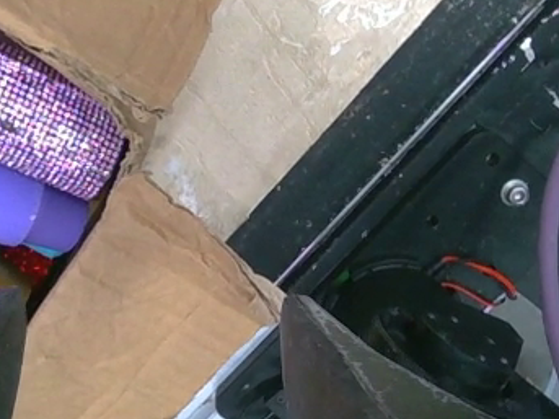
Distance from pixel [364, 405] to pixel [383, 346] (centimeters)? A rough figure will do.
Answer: 18 cm
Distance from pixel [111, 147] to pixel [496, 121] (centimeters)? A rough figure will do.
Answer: 20 cm
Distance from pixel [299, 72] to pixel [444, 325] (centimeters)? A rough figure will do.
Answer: 13 cm
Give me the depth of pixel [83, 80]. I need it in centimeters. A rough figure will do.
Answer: 19 cm
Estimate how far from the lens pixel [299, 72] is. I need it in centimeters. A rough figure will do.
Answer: 33 cm
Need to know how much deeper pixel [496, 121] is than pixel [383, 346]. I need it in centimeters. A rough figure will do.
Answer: 9 cm
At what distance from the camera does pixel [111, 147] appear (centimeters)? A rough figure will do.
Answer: 23 cm
